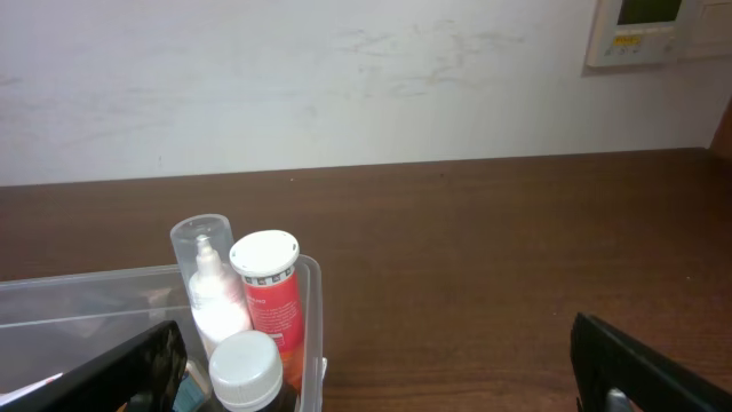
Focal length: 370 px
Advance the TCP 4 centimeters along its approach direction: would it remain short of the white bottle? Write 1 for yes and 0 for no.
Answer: 1
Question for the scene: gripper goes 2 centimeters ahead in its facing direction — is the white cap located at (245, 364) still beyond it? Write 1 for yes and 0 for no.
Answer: 1
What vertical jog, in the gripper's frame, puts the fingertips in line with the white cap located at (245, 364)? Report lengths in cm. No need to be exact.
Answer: 6 centimeters down
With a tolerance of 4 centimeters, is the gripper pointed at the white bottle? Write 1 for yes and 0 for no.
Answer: 0
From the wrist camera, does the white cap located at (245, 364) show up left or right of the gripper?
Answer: left
